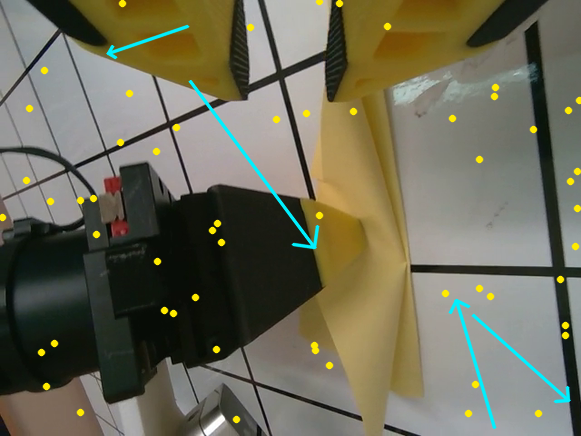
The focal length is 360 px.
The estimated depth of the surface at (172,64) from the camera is 2.8 inches.
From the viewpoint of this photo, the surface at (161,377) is 5.2 inches away.
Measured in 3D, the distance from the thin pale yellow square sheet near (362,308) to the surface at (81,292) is 4.6 inches.
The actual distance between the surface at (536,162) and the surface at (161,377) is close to 6.1 inches.
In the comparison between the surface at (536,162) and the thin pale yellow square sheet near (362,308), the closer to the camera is the surface at (536,162).
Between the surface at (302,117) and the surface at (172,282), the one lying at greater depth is the surface at (302,117).
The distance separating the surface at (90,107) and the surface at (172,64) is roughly 10.8 inches.
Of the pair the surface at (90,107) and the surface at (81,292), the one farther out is the surface at (90,107).
